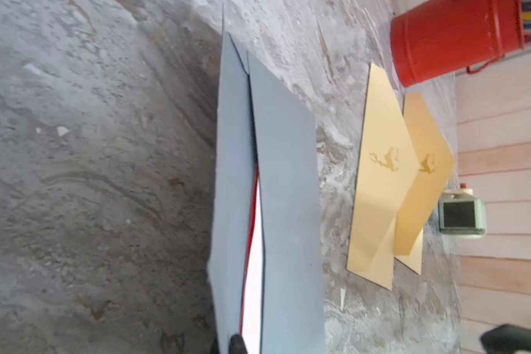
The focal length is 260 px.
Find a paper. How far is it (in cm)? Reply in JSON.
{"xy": [389, 164], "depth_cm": 26.0}
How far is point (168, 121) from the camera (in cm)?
12.9
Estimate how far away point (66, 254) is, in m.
0.099
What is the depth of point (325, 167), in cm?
22.3
